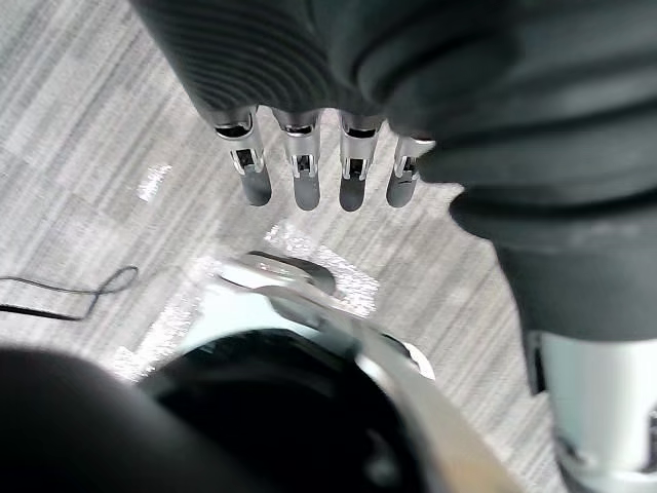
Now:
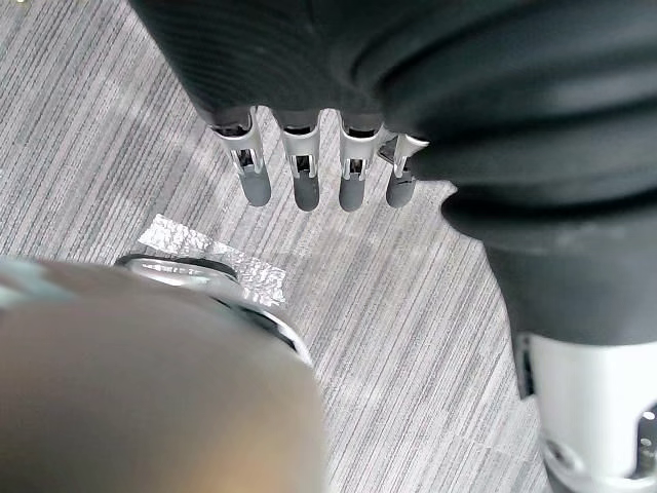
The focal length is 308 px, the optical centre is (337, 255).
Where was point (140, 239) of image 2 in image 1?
[264, 237]
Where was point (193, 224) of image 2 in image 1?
[306, 230]
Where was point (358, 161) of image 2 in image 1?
on the gripper
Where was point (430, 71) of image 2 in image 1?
on the gripper
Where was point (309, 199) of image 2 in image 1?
on the gripper
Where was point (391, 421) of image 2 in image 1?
hidden
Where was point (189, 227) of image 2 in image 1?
[303, 233]
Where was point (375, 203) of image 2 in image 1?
hidden
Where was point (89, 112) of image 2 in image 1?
hidden
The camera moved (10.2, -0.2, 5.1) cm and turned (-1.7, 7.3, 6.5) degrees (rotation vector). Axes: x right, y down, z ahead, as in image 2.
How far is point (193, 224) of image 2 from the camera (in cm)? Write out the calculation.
Same point in image 1: (306, 230)
Lens distortion: small
Without the rotation = (306, 230) rotated by (1.7, -7.3, -6.5) degrees = (262, 226)
Parallax in x = 262 - 193 = 69 px
Pixels from centre = 262 - 337 = -75 px
Depth = (focal length * move right - pixels from centre * move ahead) / parallax = (308 * 10.2 - (-75) * 5.1) / 69 = (3141.6 - (-382.5)) / 69 = 3524.1 / 69 = 51.1 cm
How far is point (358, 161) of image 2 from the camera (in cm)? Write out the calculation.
Same point in image 1: it moves with the camera, so can't triangulate
Depth ~ 15.1 cm
